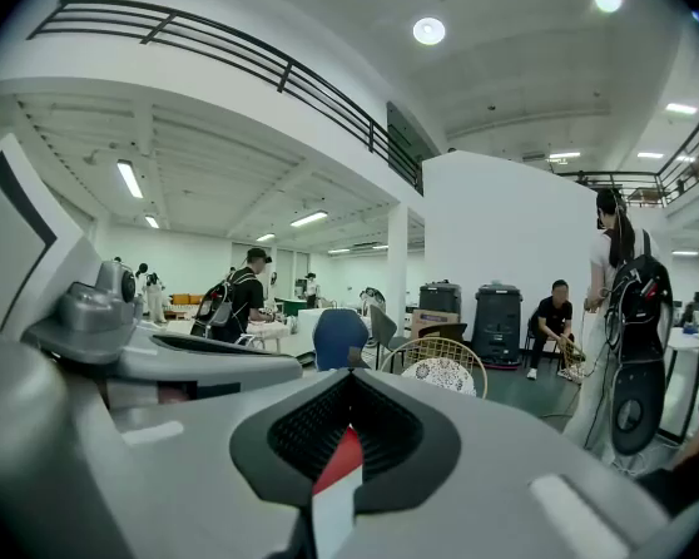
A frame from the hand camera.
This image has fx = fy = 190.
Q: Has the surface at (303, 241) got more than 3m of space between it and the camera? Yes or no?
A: Yes
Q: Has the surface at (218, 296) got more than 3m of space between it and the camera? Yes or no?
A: No
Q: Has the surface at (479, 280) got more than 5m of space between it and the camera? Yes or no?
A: No
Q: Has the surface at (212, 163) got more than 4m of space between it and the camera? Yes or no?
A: No
